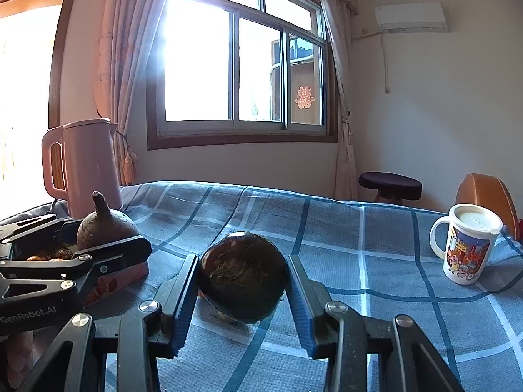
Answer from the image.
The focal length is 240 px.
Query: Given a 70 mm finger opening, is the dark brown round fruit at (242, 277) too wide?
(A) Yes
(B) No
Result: (B) No
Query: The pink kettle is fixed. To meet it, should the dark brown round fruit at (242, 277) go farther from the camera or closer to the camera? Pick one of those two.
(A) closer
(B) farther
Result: (B) farther
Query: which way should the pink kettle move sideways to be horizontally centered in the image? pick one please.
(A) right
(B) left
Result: (A) right
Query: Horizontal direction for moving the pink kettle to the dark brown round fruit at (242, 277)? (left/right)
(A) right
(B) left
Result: (A) right
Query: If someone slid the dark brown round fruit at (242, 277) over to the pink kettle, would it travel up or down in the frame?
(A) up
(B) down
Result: (A) up
